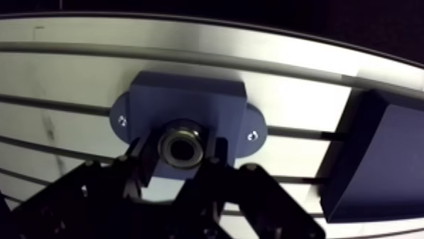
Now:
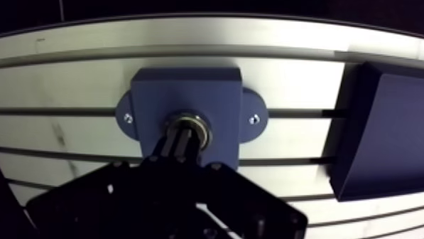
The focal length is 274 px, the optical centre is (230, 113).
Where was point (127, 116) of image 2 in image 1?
[121, 118]
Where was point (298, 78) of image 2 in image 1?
[302, 98]
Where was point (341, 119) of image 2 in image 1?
[339, 142]
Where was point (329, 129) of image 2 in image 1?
[327, 151]
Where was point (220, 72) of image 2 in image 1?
[224, 85]
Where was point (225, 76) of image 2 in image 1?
[230, 90]
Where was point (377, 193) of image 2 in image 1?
[365, 217]
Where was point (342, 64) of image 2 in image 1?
[349, 89]
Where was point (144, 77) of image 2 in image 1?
[144, 81]
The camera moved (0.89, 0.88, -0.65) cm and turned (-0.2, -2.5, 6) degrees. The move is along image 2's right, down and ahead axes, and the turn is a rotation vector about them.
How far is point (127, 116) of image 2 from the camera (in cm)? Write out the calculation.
Same point in image 1: (121, 118)
Lens distortion: too large to triangulate
Depth ≈ 20.4 cm
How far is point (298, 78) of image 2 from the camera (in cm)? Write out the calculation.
Same point in image 1: (302, 98)
Lens distortion: small
With the camera's turn undone = (302, 98) rotated by (0.2, 2.5, -6) degrees = (313, 89)
Parallax in x = 313 - 298 = 15 px
Pixels from centre = 313 - 230 = 83 px
Depth = (focal length * move right - pixels from centre * move ahead) / parallax = (274 * 0.89 - 83 * (-0.65)) / 15 = (243.86 - (-53.95)) / 15 = 297.81 / 15 = 19.9 cm
